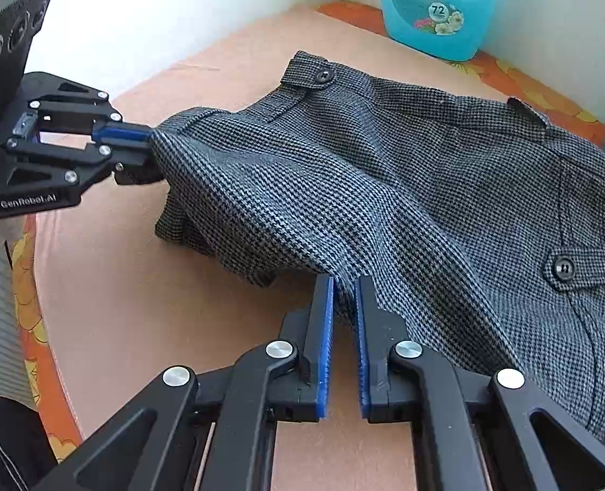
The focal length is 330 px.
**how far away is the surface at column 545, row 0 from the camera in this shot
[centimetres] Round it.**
21

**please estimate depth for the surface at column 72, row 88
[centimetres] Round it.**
17

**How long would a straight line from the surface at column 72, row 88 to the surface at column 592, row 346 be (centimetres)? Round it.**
37

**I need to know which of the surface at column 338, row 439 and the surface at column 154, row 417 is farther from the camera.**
surface at column 338, row 439

